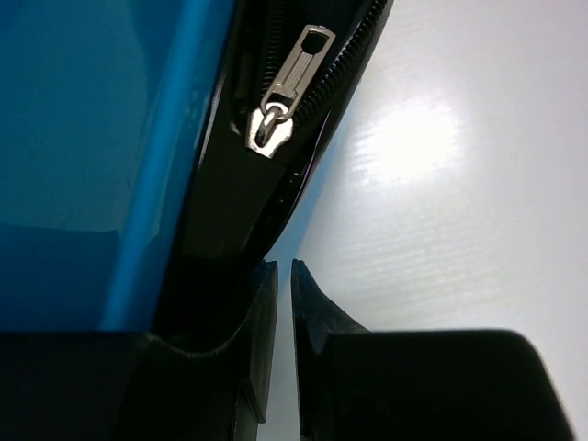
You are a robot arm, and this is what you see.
What's the camera's distance to pixel 378,88? Answer in centimeters. Tell me briefly.
About 22.2 cm.
How far back from the lens is pixel 431,27? Answer in centimeters. Tell me briefly.
22.0 cm.
distance from camera to pixel 517,147? Answer in centimeters. Tell me briefly.
Maybe 21.2 cm.
Give me the range from the camera to pixel 317,81. Answer in centimeters. Tell me briefly.
About 11.5 cm.
